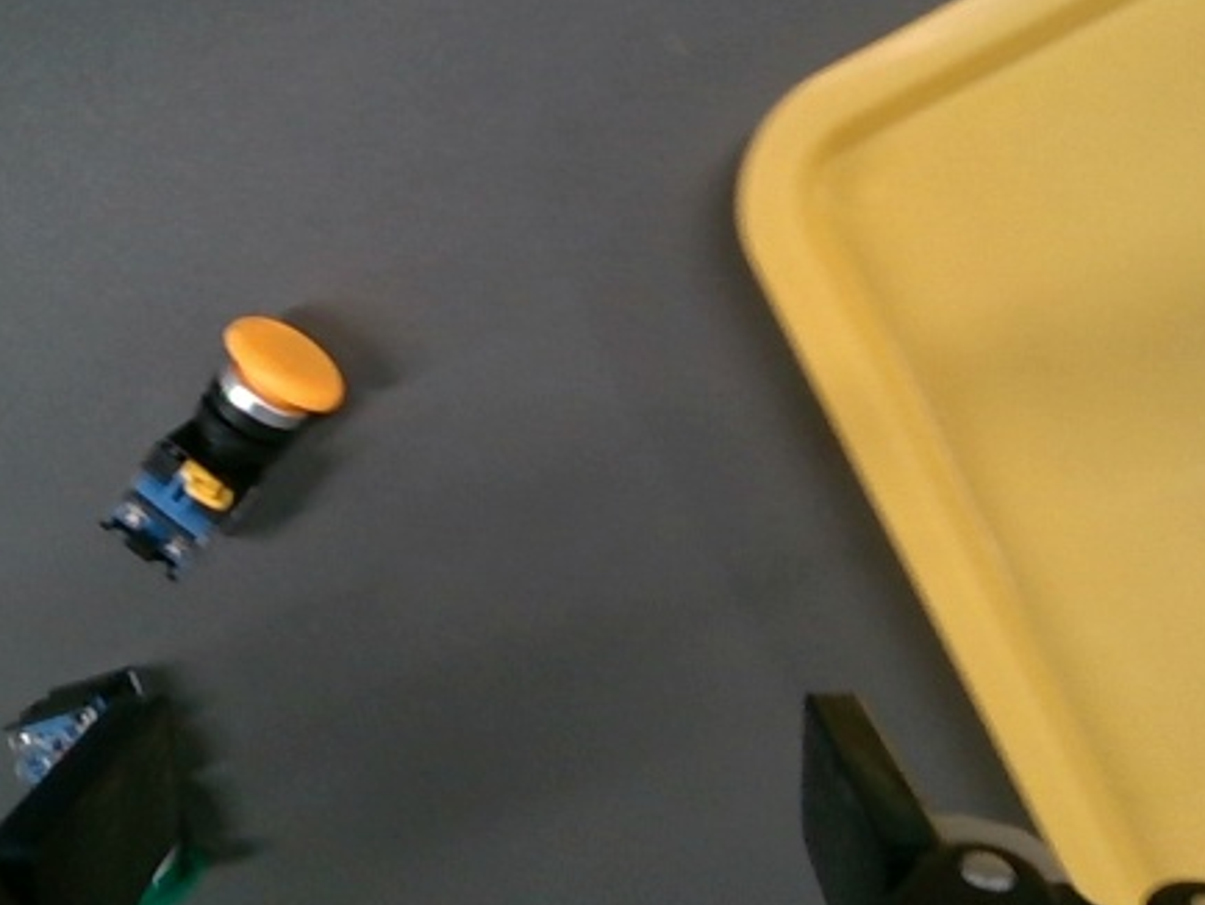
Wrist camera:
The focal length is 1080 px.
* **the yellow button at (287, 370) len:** 4.0 cm.
